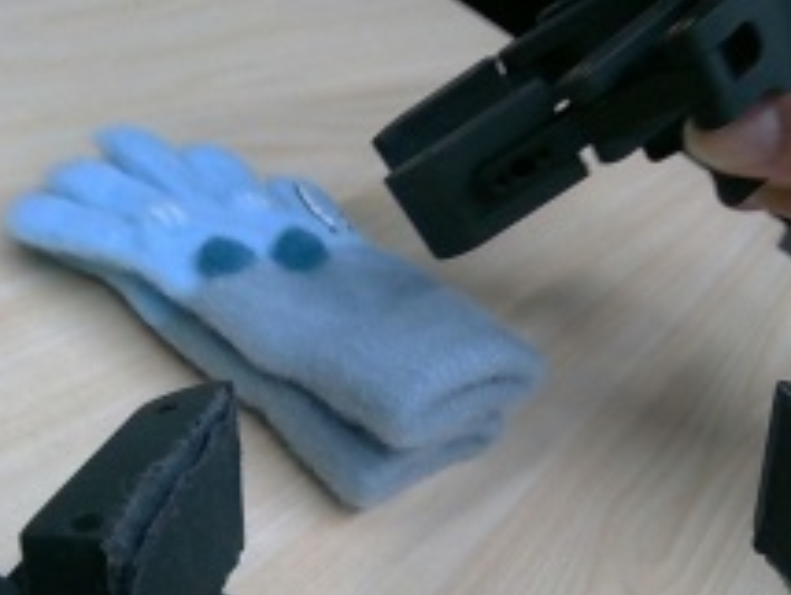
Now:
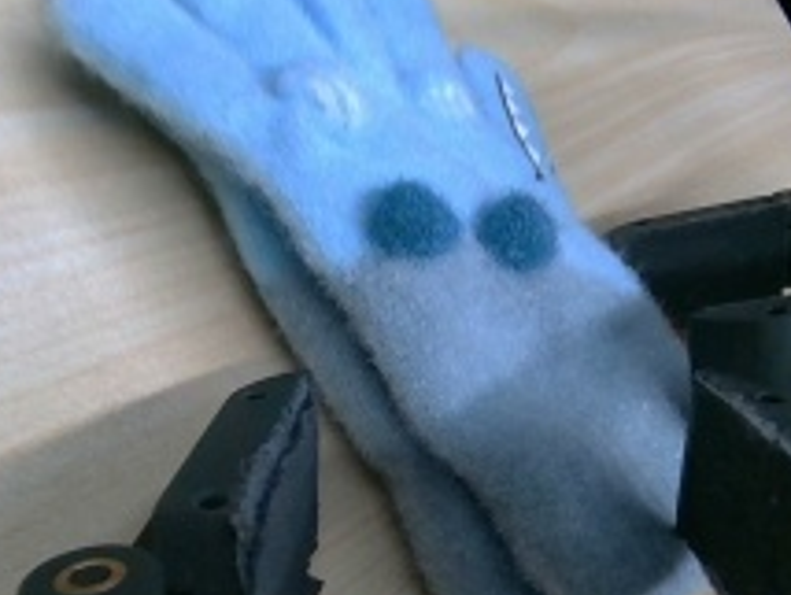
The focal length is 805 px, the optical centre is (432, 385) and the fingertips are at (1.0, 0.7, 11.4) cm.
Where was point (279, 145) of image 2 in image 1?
[138, 244]
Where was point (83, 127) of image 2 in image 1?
[43, 280]
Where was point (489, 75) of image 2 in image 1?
[289, 188]
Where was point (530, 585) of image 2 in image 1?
[352, 424]
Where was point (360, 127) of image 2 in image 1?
[183, 223]
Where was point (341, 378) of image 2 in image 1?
[220, 365]
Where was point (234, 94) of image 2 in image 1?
[110, 229]
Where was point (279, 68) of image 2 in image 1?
[133, 211]
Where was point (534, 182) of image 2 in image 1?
[321, 224]
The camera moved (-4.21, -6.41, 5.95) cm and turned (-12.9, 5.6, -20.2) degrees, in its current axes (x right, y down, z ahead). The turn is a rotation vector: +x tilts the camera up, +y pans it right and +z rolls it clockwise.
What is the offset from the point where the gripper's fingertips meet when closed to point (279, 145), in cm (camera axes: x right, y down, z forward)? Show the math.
Match in image 1: (138, 244)
Lens distortion: small
Without the rotation = (138, 244) rotated by (12.9, -5.6, 20.2) degrees = (128, -84)
Parallax in y = -84 - 145 = -229 px
Pixels from centre = -84 - 385 = -469 px
Depth = (focal length * move down - pixels from centre * move ahead) / parallax = (805 * (-6.41) - (-469) * 5.95) / (-229) = (-5160.05 - (-2790.55)) / (-229) = -2369.5 / (-229) = 10.3 cm
Right of the camera = (x - centre x) * depth / focal length = (279 - 432) * 10.3 / 805 = -2.0 cm
Down from the camera = (y - centre y) * depth / focal length = (145 - 385) * 10.3 / 805 = -3.1 cm
From the fingertips = (right, down, depth) - fingertips = (-2.0, -3.1, 10.3) - (1.0, 0.7, 11.4) = (-3.0, -3.8, -1.1) cm
Between the fingers? no
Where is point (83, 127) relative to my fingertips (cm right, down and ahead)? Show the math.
Match in image 1: (43, 280)
Lens distortion: small
Without the rotation = (43, 280) rotated by (12.9, -5.6, 20.2) degrees = (10, -86)
Parallax in y = -86 - 127 = -213 px
Pixels from centre = -86 - 385 = -471 px
Depth = (focal length * move down - pixels from centre * move ahead) / parallax = (805 * (-6.41) - (-471) * 5.95) / (-213) = (-5160.05 - (-2802.45)) / (-213) = -2357.6 / (-213) = 11.1 cm
Right of the camera = (x - centre x) * depth / focal length = (83 - 432) * 11.1 / 805 = -4.8 cm
Down from the camera = (y - centre y) * depth / focal length = (127 - 385) * 11.1 / 805 = -3.6 cm
From the fingertips = (right, down, depth) - fingertips = (-4.8, -3.6, 11.1) - (1.0, 0.7, 11.4) = (-5.8, -4.3, -0.3) cm
Between the fingers? no
